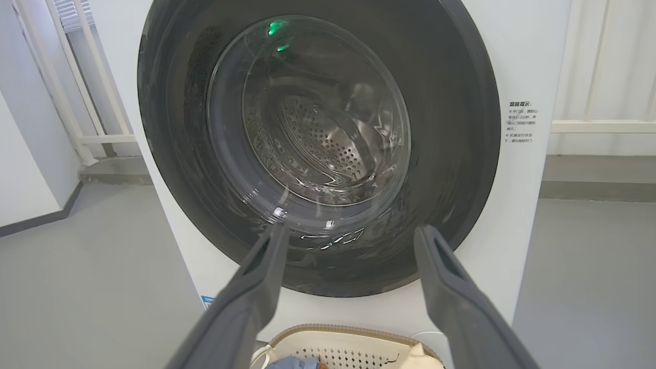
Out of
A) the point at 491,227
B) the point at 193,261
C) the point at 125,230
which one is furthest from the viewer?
the point at 125,230

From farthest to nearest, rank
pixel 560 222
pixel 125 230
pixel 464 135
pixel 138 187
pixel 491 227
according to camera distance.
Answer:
pixel 138 187
pixel 125 230
pixel 560 222
pixel 491 227
pixel 464 135

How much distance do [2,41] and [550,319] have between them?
199.1cm

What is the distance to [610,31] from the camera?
88.4cm

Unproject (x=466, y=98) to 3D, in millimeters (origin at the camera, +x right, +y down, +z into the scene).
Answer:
(134, -83, 302)

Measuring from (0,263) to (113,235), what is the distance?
385mm

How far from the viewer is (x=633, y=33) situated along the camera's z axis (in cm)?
86.7

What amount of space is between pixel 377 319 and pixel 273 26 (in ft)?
1.506

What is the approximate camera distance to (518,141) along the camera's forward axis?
33.9 cm

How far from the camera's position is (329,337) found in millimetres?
528

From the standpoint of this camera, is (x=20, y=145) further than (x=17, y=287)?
Yes

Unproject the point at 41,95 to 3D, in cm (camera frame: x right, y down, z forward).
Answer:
(-128.3, -39.9, 142.5)

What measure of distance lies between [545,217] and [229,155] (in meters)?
0.943

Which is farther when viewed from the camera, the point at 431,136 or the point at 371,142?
the point at 371,142

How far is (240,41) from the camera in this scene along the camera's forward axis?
15.77 inches

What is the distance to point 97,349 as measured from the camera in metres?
0.717

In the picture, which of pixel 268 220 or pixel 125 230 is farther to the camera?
pixel 125 230

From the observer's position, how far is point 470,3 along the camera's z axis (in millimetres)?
297

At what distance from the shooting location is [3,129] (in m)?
1.203

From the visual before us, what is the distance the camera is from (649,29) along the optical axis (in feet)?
2.788

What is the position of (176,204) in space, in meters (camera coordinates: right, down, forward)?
(-0.256, 0.033, 0.548)

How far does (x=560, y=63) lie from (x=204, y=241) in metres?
0.559

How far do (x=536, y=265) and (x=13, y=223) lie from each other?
1.903m
